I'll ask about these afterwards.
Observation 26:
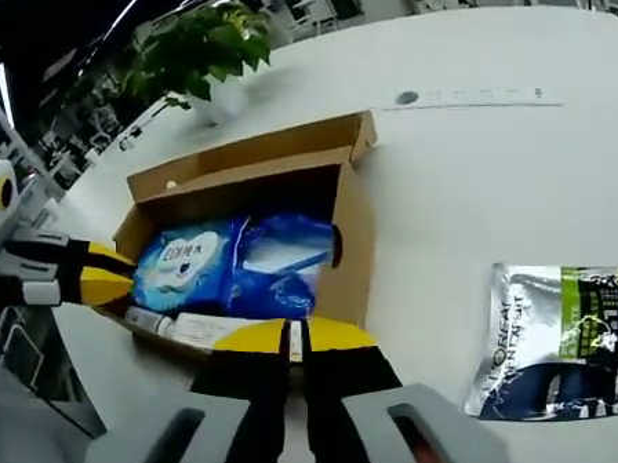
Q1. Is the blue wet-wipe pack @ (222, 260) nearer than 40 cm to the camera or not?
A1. Yes

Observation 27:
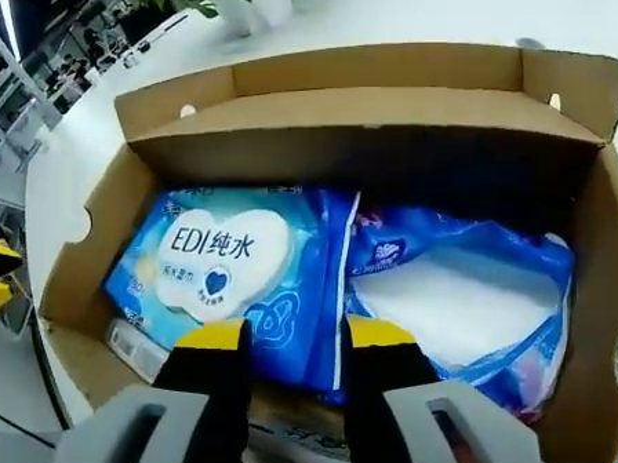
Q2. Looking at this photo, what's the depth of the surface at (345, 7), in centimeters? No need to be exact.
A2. Roughly 38 cm

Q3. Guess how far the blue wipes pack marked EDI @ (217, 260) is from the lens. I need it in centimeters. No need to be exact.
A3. Roughly 16 cm

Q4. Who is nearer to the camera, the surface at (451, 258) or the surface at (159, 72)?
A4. The surface at (451, 258)

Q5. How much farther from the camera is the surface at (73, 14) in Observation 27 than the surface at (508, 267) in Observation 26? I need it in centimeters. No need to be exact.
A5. 271 cm

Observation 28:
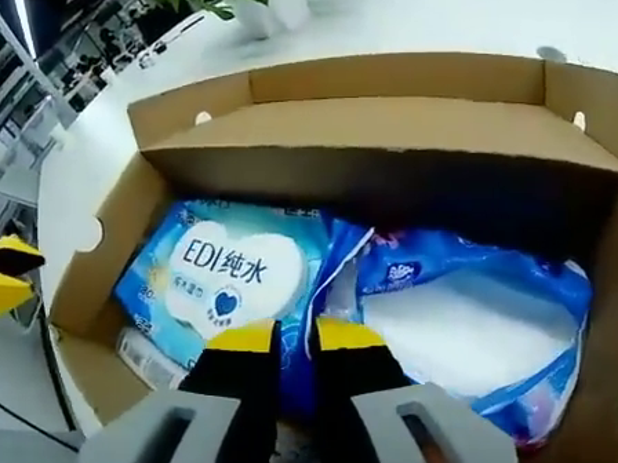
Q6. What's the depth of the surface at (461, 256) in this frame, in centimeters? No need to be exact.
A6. Roughly 11 cm

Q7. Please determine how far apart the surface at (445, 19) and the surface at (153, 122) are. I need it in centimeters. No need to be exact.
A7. Roughly 38 cm

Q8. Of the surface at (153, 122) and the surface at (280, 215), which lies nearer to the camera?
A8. The surface at (280, 215)

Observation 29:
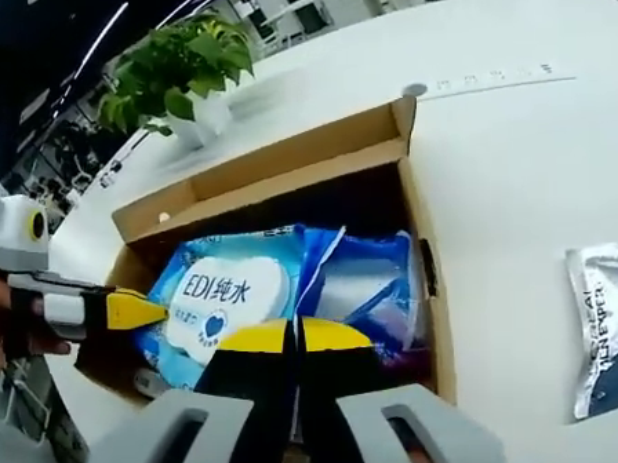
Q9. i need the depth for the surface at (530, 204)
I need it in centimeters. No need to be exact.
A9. Roughly 19 cm

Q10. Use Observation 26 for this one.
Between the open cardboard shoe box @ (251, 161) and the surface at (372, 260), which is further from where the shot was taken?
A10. The open cardboard shoe box @ (251, 161)

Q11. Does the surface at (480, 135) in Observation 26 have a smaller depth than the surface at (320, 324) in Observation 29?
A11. No

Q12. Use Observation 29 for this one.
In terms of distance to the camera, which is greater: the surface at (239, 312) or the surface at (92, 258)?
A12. The surface at (92, 258)

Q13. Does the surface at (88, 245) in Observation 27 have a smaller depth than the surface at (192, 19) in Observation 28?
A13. Yes

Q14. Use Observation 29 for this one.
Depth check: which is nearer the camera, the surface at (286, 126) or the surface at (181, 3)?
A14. The surface at (286, 126)

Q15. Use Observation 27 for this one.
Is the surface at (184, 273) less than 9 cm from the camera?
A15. No

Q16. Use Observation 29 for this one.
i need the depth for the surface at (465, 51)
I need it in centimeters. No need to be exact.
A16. Roughly 36 cm

